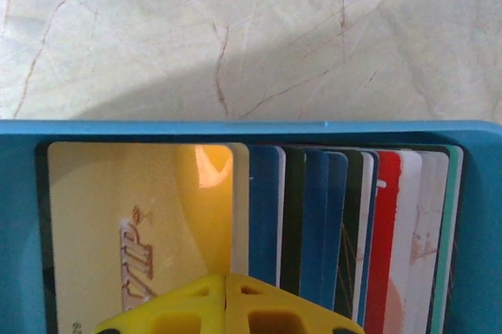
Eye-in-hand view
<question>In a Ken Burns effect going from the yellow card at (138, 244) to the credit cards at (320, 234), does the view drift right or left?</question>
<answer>right</answer>
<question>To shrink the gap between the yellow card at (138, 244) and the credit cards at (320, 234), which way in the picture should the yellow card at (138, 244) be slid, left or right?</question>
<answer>right</answer>
